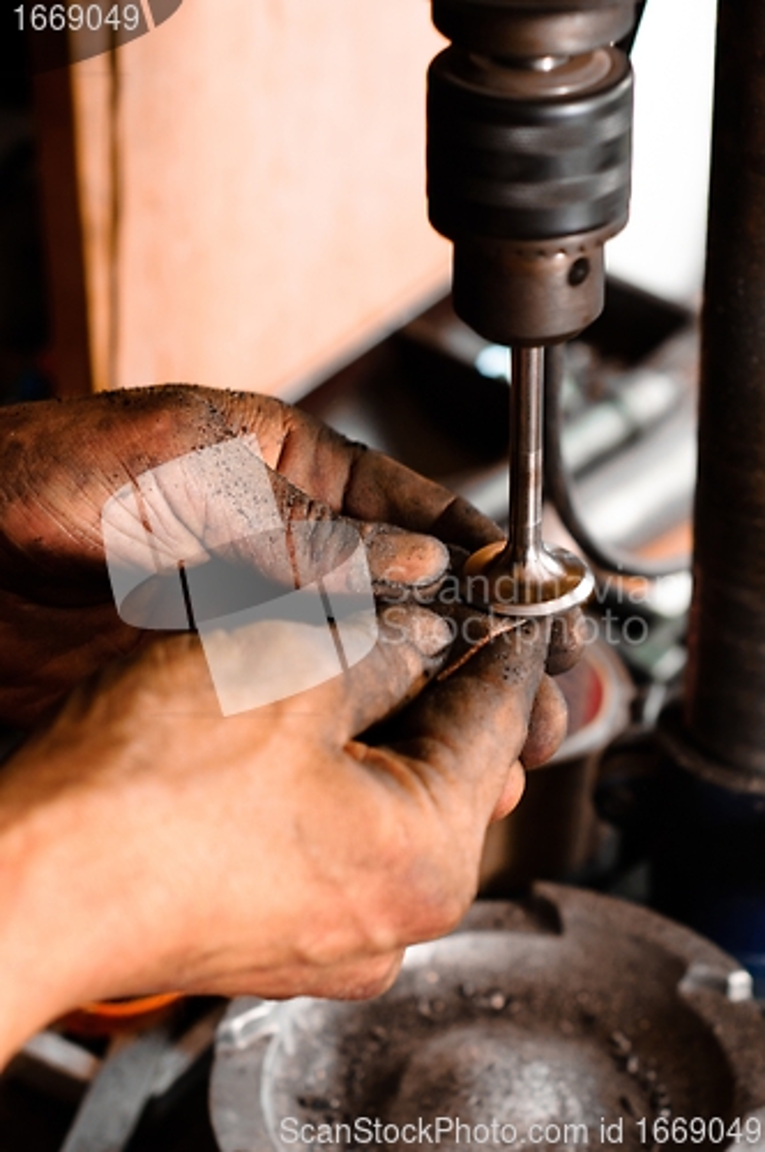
the round metal part at pixel (528, 146) span across (centimetres): 5
the round metal part at pixel (528, 146) depth value (centimetres): 49
the round metal part at pixel (528, 146)–the shiny metal shaft at pixel (526, 452) distance (centimetres): 11
